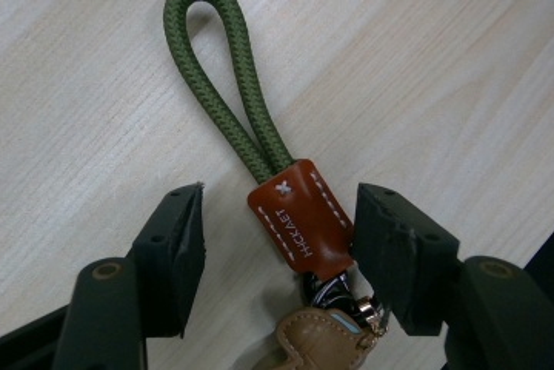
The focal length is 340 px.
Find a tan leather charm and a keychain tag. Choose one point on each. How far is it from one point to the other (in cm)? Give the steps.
Tan leather charm: pixel (325, 343), depth ≈ 10.9 cm
Keychain tag: pixel (291, 202), depth ≈ 10.6 cm
Difference across the image ≈ 4.8 cm
Depth difference = 10.9 - 10.6 = 0.3 cm
Straight-line distance = √(difference across the image² + depth difference²) = √(4.8² + 0.3²) = 4.8 cm
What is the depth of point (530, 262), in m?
0.130
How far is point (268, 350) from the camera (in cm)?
12.0
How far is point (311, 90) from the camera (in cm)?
11.9
